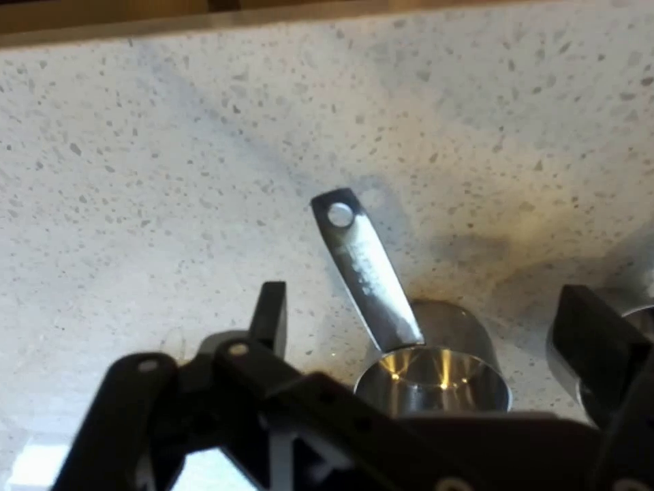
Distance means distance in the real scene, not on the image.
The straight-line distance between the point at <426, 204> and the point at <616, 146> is 65 mm.
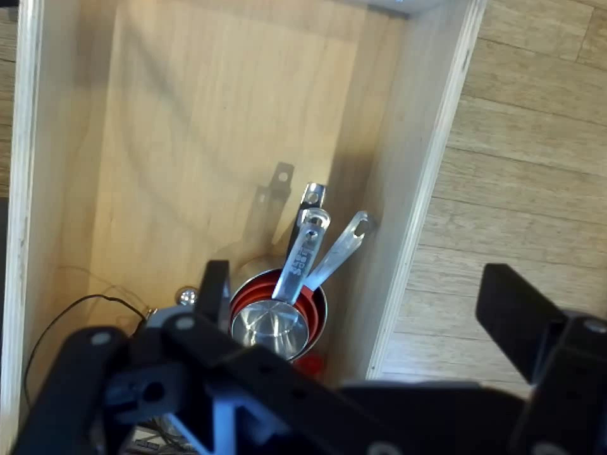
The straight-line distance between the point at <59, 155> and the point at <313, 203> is 191 mm.
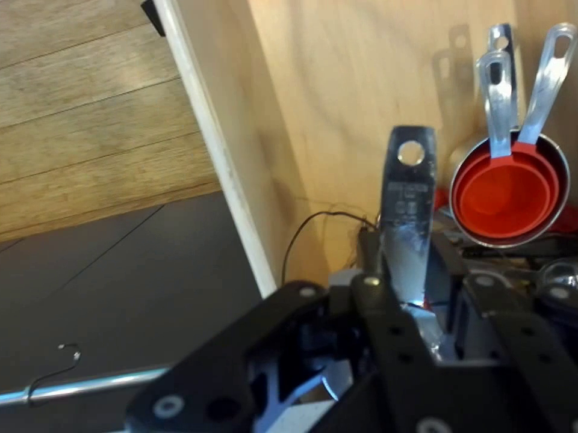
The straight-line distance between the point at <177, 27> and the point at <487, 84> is 200 mm.
